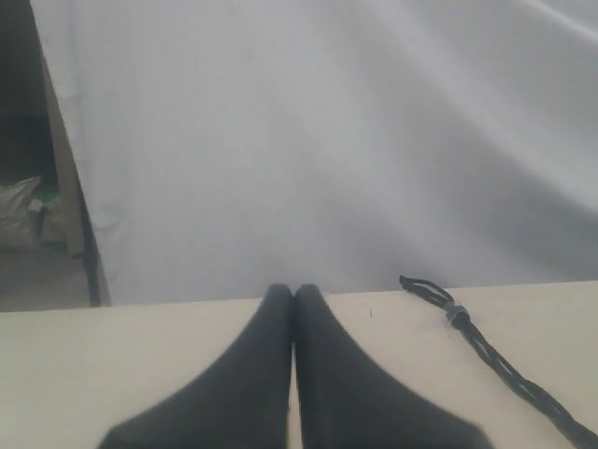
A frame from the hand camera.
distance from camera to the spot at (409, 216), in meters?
0.841 meters
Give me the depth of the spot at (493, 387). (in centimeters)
49.6 centimeters
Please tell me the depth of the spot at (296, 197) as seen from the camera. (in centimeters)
81.8 centimeters
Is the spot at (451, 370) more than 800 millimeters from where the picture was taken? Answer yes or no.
no
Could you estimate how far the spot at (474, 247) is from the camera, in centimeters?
86.8 centimeters
